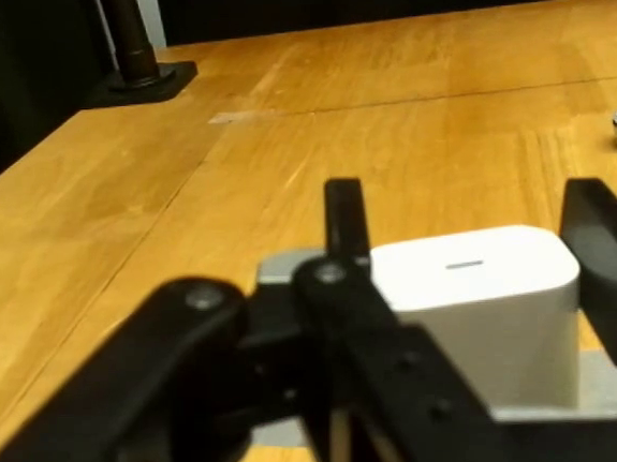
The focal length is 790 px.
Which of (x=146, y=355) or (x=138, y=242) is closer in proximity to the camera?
(x=146, y=355)

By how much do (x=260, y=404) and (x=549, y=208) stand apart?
28.9 centimetres

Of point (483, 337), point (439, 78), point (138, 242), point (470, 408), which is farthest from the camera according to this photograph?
point (439, 78)

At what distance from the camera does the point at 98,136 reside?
0.606 m

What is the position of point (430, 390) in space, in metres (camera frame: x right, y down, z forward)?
(0.014, 0.018, 0.090)

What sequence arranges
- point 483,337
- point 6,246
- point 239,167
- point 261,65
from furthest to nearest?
point 261,65
point 239,167
point 6,246
point 483,337

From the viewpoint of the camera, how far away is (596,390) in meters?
0.265

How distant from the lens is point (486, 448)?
78 millimetres

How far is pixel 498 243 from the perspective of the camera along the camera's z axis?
164 millimetres

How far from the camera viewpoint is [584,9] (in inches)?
26.43

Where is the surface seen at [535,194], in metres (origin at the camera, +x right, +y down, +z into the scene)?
(0.116, -0.019, 0.395)

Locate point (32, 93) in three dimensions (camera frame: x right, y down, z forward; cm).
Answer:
(-22.2, -11.2, 64.5)

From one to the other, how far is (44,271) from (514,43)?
1.320ft

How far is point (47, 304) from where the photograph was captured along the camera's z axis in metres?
0.390

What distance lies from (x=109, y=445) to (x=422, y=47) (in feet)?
2.004

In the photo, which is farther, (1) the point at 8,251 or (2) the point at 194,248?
(1) the point at 8,251

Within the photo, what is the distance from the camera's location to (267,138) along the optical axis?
53.6 cm

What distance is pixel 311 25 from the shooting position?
2.584 ft

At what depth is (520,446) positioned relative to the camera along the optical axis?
0.088 metres

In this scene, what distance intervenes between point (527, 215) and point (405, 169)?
0.093 meters

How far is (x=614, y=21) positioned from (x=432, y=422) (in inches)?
24.46

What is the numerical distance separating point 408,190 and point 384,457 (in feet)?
1.141

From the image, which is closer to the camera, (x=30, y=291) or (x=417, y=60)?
(x=30, y=291)
